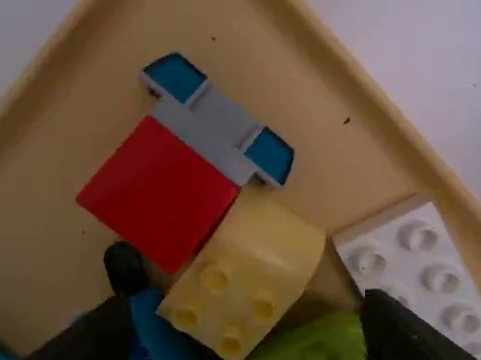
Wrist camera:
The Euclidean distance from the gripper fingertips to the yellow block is 1.4 cm.
